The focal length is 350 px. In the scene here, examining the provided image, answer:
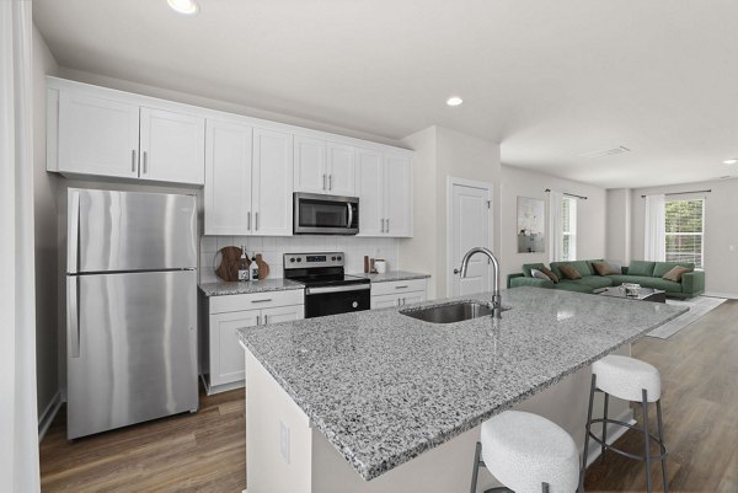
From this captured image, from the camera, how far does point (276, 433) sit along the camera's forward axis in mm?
1290

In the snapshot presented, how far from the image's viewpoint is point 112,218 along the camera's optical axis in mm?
2213

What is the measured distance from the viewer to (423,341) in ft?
4.45

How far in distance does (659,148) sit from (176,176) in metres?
6.00

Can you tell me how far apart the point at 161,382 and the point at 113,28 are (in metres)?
2.33

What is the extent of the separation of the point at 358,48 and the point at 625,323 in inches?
89.5

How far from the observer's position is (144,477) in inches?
73.1

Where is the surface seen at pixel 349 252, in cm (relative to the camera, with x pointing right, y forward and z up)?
(-22, 407, -7)

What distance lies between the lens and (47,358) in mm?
2432

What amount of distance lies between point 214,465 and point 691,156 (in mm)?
7175

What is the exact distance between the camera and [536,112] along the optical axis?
138 inches

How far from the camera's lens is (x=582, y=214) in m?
7.89

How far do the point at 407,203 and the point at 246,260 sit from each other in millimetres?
1955

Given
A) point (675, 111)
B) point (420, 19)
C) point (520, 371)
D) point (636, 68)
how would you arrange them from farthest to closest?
point (675, 111)
point (636, 68)
point (420, 19)
point (520, 371)

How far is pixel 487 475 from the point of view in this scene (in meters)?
1.54

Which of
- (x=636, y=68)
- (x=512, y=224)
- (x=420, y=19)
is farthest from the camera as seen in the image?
(x=512, y=224)

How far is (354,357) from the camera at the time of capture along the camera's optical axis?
1185 millimetres

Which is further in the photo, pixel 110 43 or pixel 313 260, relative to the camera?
pixel 313 260

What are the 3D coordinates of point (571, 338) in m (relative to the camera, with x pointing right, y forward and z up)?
(0.83, 1.41, -0.38)

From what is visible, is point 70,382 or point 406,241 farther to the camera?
point 406,241

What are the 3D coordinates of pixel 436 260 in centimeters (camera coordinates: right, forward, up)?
(76, 391, -15)

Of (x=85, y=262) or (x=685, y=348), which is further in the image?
(x=685, y=348)

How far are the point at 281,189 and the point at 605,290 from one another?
225 inches
